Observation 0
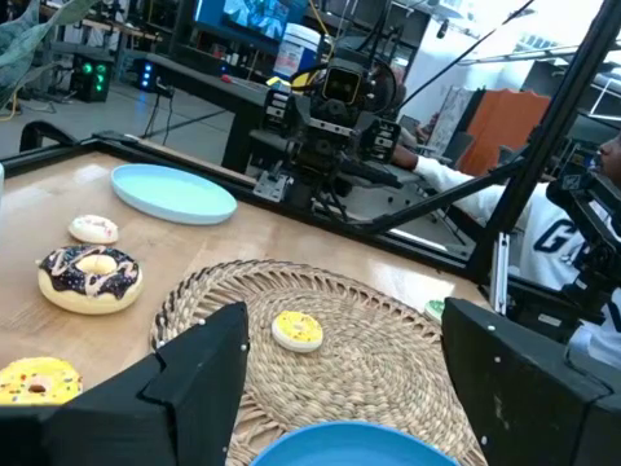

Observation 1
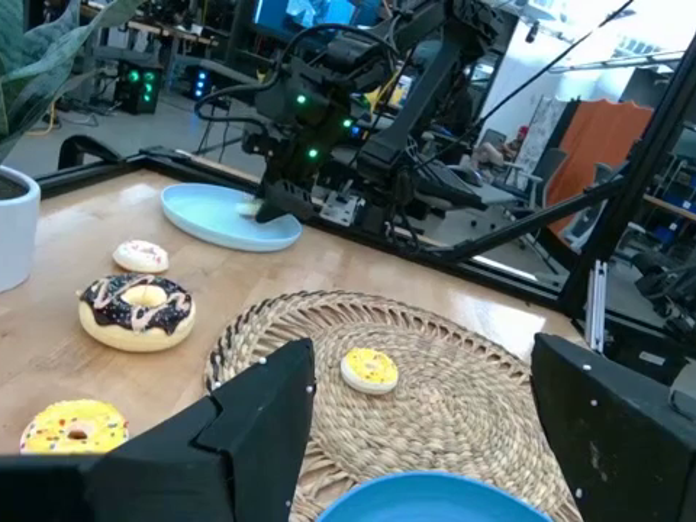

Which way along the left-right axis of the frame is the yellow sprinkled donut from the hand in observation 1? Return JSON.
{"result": "left"}
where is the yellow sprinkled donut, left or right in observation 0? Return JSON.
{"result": "left"}
